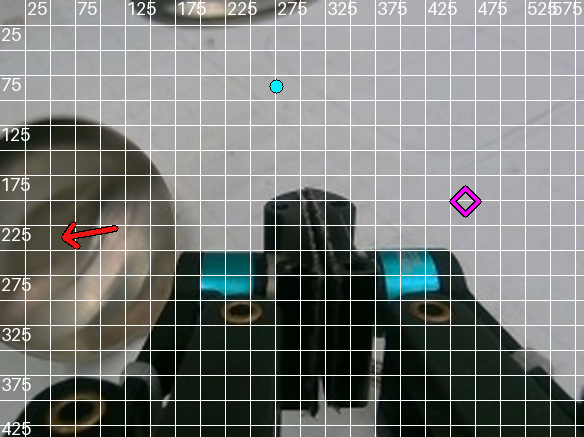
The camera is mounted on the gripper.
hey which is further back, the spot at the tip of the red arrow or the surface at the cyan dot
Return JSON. {"answer": "surface at the cyan dot"}
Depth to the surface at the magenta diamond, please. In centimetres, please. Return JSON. {"answer_cm": 17.7}
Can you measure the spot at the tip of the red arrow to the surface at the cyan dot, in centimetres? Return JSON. {"answer_cm": 13.7}
